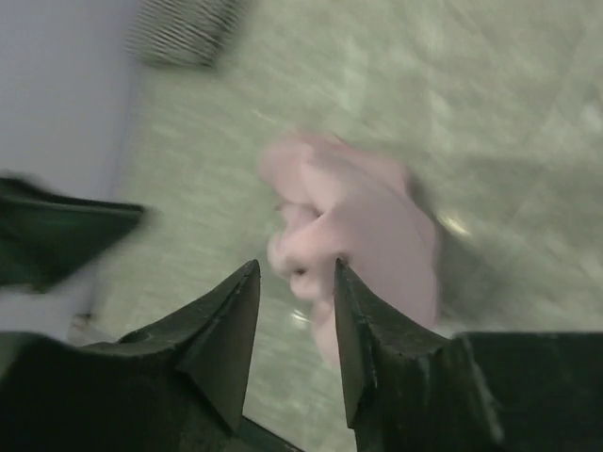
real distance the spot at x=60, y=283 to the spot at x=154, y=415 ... 25 centimeters.
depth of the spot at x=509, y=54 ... 38 centimeters.
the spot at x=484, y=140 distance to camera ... 39 centimeters.
